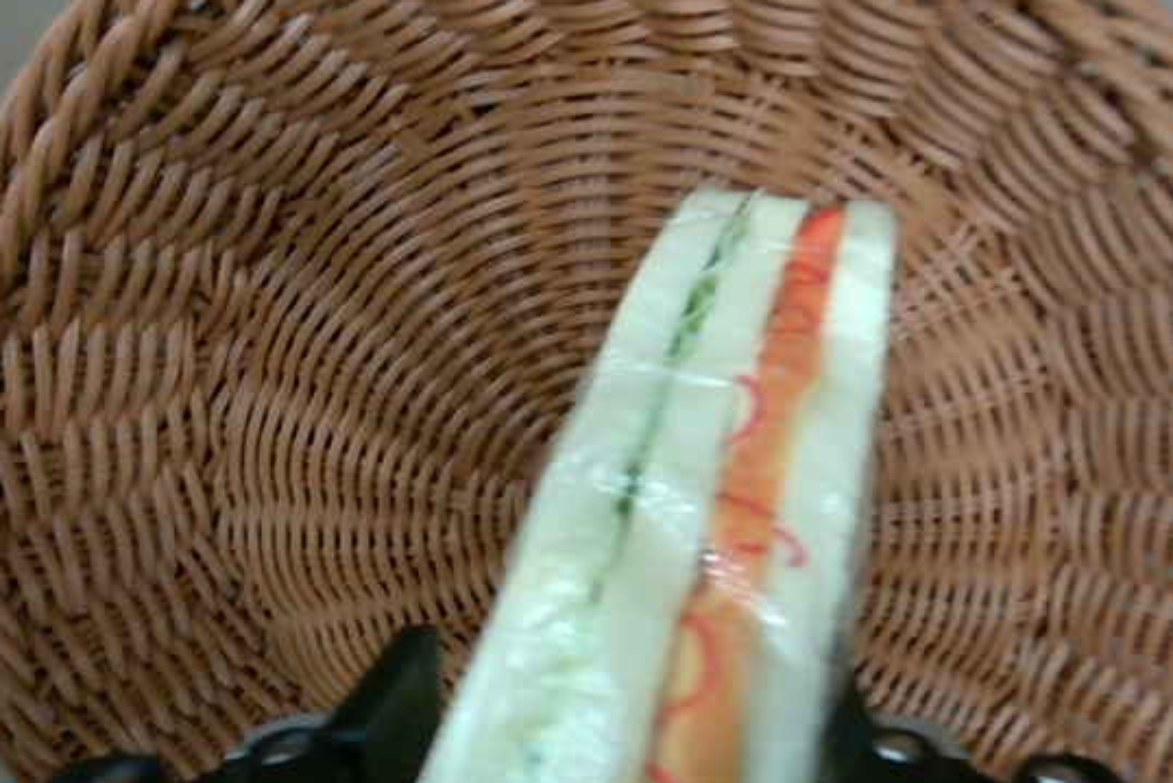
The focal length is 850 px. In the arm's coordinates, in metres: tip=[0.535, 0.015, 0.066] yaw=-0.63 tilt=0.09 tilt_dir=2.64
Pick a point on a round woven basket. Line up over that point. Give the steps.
Round woven basket: pixel (343, 158)
Where the gripper would land: (623, 657)
Gap right in the picture: about -0.074 m
Gap up in the picture: about 0.100 m
Picture right, in the arm's axes = (cos(yaw), sin(yaw)) = (cos(-0.63), sin(-0.63)) = (0.808, -0.589)
Picture up, in the arm's axes = (-sin(yaw), cos(yaw)) = (0.589, 0.808)
Move = gap right * picture right + gap up * picture up = -0.074 * (0.808, -0.589) + 0.100 * (0.589, 0.808) = (-0.001, 0.124) m
New position = tip + move = (0.535, 0.015) + (-0.001, 0.124) = (0.534, 0.139) m
Distance to move = sqrt((-0.001)^2 + 0.124^2) = 0.124 m
Lined up already (within 0.02 m)? 0.124 >= 0.02, so no
